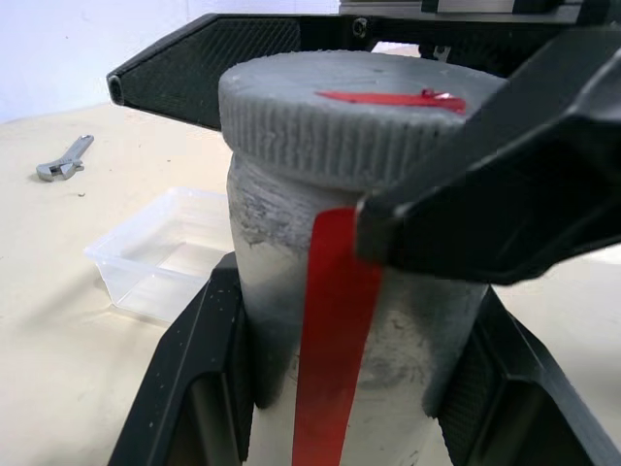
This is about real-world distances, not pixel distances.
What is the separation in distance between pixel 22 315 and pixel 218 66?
231 millimetres

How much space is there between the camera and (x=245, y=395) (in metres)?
0.068

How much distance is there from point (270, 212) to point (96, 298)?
0.776 ft

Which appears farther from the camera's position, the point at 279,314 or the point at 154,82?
the point at 154,82

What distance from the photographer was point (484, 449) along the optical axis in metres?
0.062

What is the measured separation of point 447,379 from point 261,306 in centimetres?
3.6

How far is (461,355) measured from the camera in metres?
0.066

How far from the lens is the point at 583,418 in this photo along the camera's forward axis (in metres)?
0.055

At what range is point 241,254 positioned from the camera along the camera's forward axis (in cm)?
6.4

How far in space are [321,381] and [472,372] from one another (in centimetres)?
2.5

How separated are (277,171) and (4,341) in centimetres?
24.5

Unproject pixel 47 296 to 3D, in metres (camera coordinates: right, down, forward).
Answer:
(-0.172, 0.041, 0.247)

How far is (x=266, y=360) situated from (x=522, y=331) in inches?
1.74

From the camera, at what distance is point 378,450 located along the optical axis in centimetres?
7.1

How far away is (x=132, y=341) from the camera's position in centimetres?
21.8

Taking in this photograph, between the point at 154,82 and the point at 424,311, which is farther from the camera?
the point at 154,82

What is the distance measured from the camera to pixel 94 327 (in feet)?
0.743

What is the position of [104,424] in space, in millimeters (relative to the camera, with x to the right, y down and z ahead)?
(-95, 88, 174)

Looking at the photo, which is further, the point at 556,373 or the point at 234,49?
the point at 234,49

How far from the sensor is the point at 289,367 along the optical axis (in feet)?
0.211

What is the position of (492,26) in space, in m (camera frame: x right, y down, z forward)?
(0.039, -0.044, 0.080)
